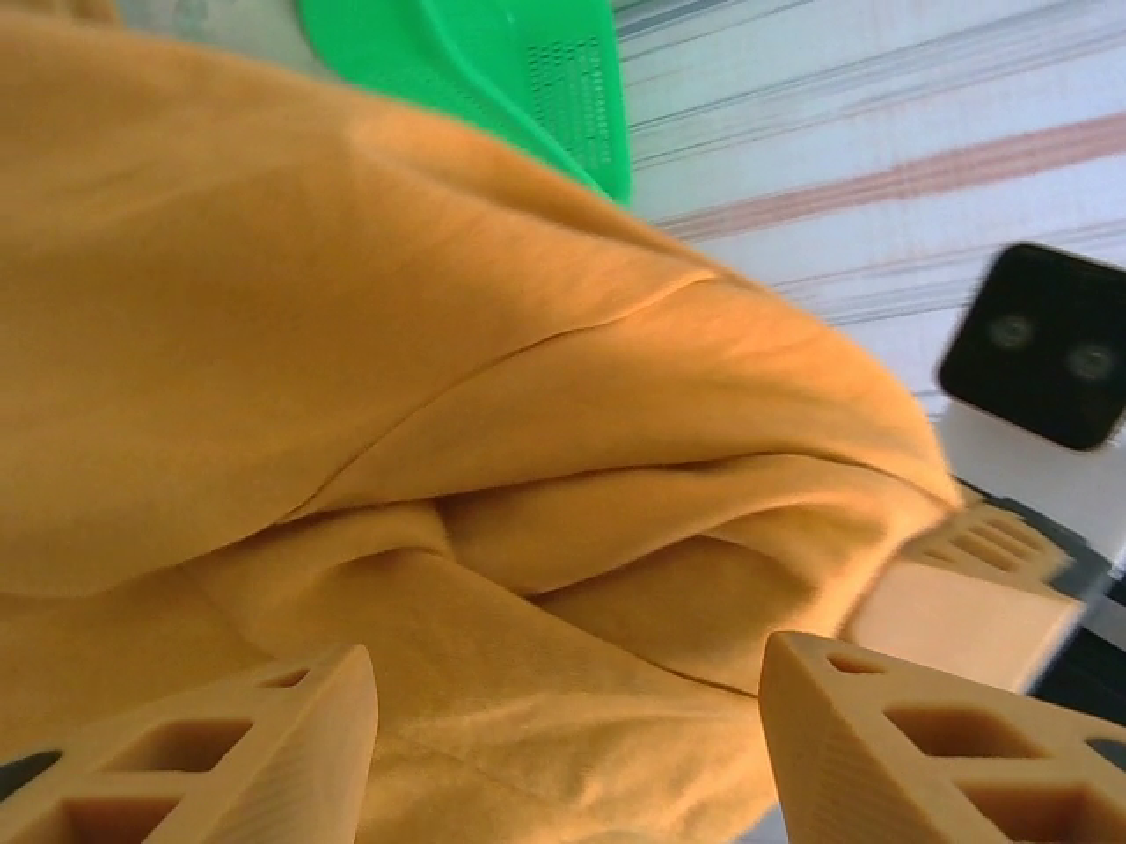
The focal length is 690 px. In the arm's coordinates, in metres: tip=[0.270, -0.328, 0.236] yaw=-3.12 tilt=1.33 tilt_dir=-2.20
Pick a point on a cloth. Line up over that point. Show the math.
Cloth: at (354, 378)
Where the gripper would land: (404, 671)
Gap right in the picture ~ -0.015 m
Gap up in the picture ~ 0.042 m
Picture right, in the arm's axes = (cos(yaw), sin(yaw)) = (cos(-3.12), sin(-3.12)) = (-1.000, -0.022)
Picture up, in the arm's axes = (-sin(yaw), cos(yaw)) = (0.022, -1.000)
Move = gap right * picture right + gap up * picture up = -0.015 * (-1.000, -0.022) + 0.042 * (0.022, -1.000) = (0.016, -0.042) m
Goal = tip + move = (0.270, -0.328) + (0.016, -0.042) = (0.286, -0.370) m
Distance to move = sqrt(0.016**2 + (-0.042)**2) = 0.045 m
Already lined up (within 0.02 m)? 0.045 >= 0.02, so no
